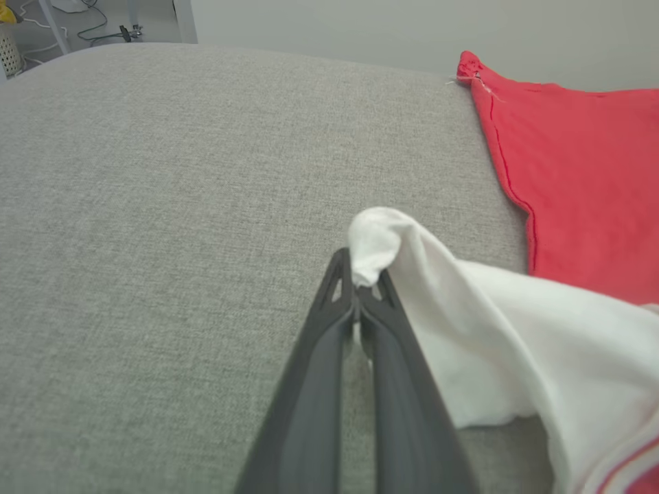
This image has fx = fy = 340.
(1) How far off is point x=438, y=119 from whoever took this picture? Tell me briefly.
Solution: The camera is 23.7 cm from point x=438, y=119.
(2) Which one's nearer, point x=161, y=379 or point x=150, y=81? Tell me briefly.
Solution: Pretty sure it's point x=161, y=379.
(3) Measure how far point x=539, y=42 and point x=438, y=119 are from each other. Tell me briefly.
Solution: They're about 39.4 cm apart.
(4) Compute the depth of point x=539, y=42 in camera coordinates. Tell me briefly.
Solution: I'd estimate 46.9 cm.
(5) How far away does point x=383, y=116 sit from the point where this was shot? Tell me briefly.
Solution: About 23.3 cm.
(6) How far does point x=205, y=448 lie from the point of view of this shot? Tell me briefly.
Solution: That's 10.6 cm.
